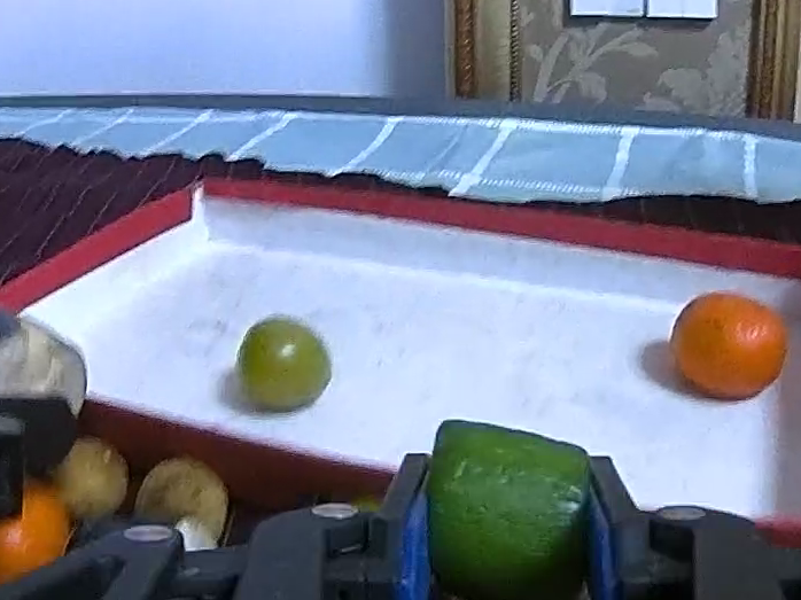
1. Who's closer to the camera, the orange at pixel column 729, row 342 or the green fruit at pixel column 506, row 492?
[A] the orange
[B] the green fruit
[B] the green fruit
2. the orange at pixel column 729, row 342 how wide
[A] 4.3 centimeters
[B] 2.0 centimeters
[A] 4.3 centimeters
